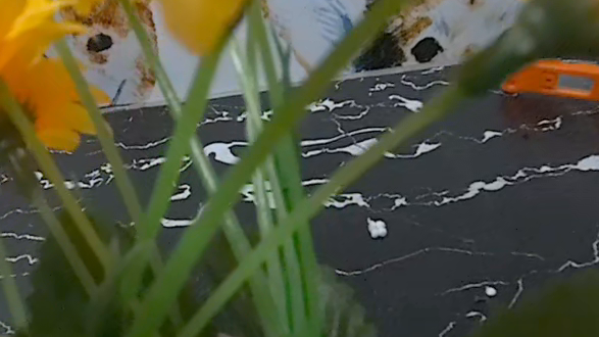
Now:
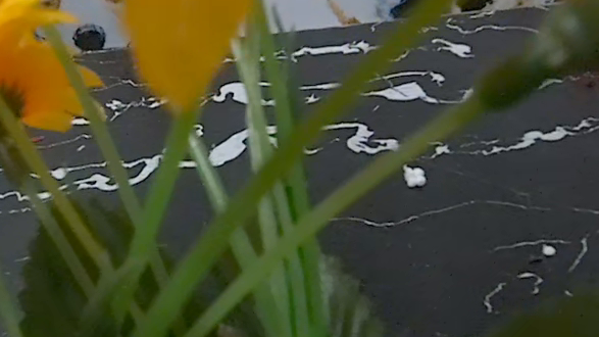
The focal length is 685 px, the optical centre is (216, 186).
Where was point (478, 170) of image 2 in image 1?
[430, 220]
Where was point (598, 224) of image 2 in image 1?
[531, 265]
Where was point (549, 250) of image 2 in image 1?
[491, 291]
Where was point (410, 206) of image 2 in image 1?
[374, 256]
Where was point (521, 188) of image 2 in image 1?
[467, 235]
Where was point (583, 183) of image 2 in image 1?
[519, 229]
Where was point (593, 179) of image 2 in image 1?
[527, 224]
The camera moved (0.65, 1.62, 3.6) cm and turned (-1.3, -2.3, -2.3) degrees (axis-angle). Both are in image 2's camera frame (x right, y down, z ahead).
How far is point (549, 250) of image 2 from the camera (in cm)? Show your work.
Match in image 1: (491, 291)
Lens distortion: small, but non-square pixels can throw off triangulation
Estimated depth ≈ 21.6 cm
